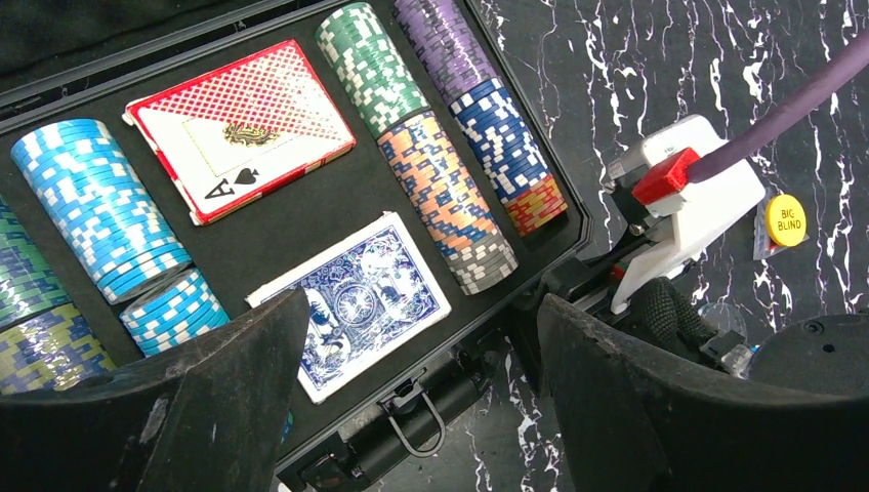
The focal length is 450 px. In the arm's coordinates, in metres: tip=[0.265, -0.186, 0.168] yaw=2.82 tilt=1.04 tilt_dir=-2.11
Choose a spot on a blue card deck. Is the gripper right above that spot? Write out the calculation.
Blue card deck: at (353, 301)
Going straight down, the gripper lands at: (361, 303)
Error right in the image ≈ -0.004 m
Error up in the image ≈ 0.001 m
Image right, in the arm's axes = (cos(yaw), sin(yaw)) = (cos(2.82), sin(2.82)) = (-0.949, 0.316)
Image up, in the arm's axes = (-sin(yaw), cos(yaw)) = (-0.316, -0.949)
Move = error right × image right + error up × image up = -0.004 × (-0.949, 0.316) + 0.001 × (-0.316, -0.949) = (0.003, -0.002) m
New position = tip + move = (0.265, -0.186) + (0.003, -0.002) = (0.268, -0.188) m
Length of the move = √(0.003² + (-0.002)²) = 0.004 m
Lined up (within 0.02 m)? 0.004 < 0.02, so yes
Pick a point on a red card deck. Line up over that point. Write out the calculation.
Red card deck: at (241, 123)
Going straight down, the gripper lands at: (361, 303)
Error right in the image ≈ -0.064 m
Error up in the image ≈ 0.090 m
Image right, in the arm's axes = (cos(yaw), sin(yaw)) = (cos(2.82), sin(2.82)) = (-0.949, 0.316)
Image up, in the arm's axes = (-sin(yaw), cos(yaw)) = (-0.316, -0.949)
Move = error right × image right + error up × image up = -0.064 × (-0.949, 0.316) + 0.090 × (-0.316, -0.949) = (0.032, -0.106) m
New position = tip + move = (0.265, -0.186) + (0.032, -0.106) = (0.297, -0.292) m
Length of the move = √(0.032² + (-0.106)²) = 0.111 m
Lined up before the move (within 0.02 m)? 0.111 ≥ 0.02, so no
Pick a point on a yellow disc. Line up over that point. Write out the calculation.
Yellow disc: at (787, 219)
Going straight down, the gripper lands at: (361, 303)
Error right in the image ≈ 0.417 m
Error up in the image ≈ 0.078 m
Image right, in the arm's axes = (cos(yaw), sin(yaw)) = (cos(2.82), sin(2.82)) = (-0.949, 0.316)
Image up, in the arm's axes = (-sin(yaw), cos(yaw)) = (-0.316, -0.949)
Move = error right × image right + error up × image up = 0.417 × (-0.949, 0.316) + 0.078 × (-0.316, -0.949) = (-0.420, 0.058) m
New position = tip + move = (0.265, -0.186) + (-0.420, 0.058) = (-0.155, -0.128) m
Length of the move = √((-0.420)² + 0.058²) = 0.424 m
Lined up before the move (within 0.02 m)? 0.424 ≥ 0.02, so no
